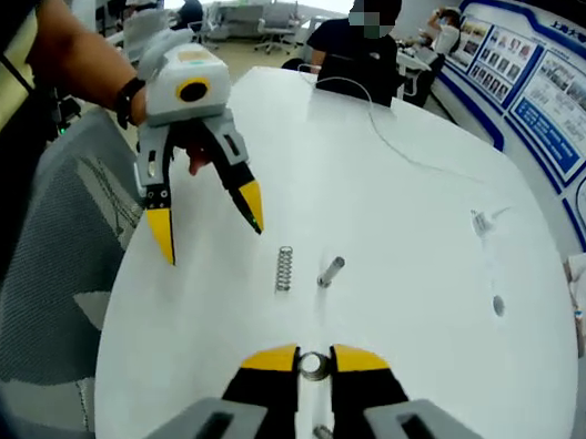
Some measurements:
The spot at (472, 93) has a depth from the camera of 219.2 cm.
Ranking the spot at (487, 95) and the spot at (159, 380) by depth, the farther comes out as the spot at (487, 95).
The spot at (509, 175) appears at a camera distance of 58.8 cm.
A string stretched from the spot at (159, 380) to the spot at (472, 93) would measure 384.9 cm.
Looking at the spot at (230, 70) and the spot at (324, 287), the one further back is the spot at (230, 70).
